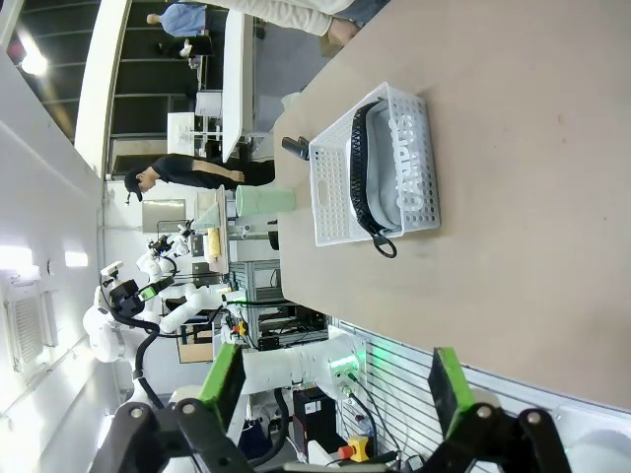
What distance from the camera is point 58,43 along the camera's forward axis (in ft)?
10.931

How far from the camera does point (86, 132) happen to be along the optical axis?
3.713m

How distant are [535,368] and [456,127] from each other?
0.338 m

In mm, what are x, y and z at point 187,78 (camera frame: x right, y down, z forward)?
(-1571, -2177, 4098)

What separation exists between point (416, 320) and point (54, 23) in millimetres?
5460

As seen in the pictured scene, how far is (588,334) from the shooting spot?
0.292 m

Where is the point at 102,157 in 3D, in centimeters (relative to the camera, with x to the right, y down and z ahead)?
(-255.5, -111.3, 382.3)

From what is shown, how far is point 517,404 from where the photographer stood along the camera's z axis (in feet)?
1.299

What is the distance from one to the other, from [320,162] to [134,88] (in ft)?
14.066

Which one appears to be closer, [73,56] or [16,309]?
[16,309]

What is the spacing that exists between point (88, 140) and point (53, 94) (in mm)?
879

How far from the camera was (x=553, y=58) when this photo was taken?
276mm

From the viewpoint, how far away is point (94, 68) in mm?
3581

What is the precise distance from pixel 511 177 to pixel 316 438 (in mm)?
1030

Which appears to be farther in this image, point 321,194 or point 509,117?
point 321,194

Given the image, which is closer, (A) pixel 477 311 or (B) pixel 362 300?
(A) pixel 477 311

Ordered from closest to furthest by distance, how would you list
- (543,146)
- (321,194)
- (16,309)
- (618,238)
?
(618,238)
(543,146)
(321,194)
(16,309)

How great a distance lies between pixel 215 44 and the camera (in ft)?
11.790

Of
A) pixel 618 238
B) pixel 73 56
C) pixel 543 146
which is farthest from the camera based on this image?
pixel 73 56

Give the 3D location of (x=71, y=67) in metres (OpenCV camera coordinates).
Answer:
(-3.076, -2.324, 3.493)

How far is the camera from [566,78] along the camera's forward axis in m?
0.270

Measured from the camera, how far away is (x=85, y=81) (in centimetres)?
357.7

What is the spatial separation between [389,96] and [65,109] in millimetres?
4766
